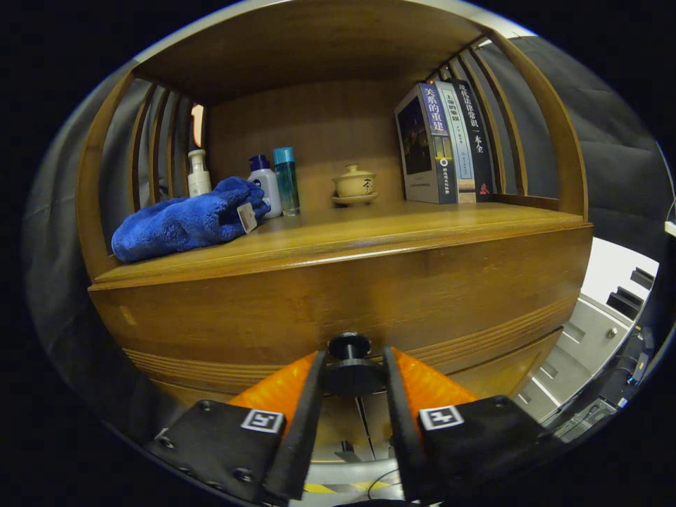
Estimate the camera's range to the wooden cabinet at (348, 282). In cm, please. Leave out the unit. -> 13.6
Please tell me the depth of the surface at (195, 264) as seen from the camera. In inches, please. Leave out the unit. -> 5.7
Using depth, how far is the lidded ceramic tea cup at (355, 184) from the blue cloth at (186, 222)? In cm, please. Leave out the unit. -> 30.0
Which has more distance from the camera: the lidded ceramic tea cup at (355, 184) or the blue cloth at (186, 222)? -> lidded ceramic tea cup
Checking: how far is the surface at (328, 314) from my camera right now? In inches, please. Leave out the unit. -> 5.6
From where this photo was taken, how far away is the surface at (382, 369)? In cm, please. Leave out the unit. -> 11.6
